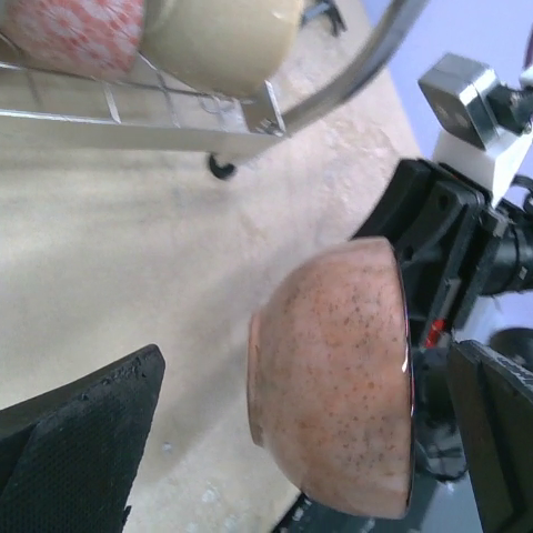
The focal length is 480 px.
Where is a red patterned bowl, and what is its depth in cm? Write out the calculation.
Pixel: (77, 33)
Opposite edges: (12, 39), (140, 39)
Apparent size = 140 − 12 = 128 px
Actual size ≈ 5.1 cm
Depth = focal length × actual size ÷ apparent size = 480 × 5.1 ÷ 128 = 19.1 cm
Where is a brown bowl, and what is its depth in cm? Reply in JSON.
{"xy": [329, 380], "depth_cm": 17.9}
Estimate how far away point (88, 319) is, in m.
0.262
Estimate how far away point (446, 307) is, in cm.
27.5
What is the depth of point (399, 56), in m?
0.668
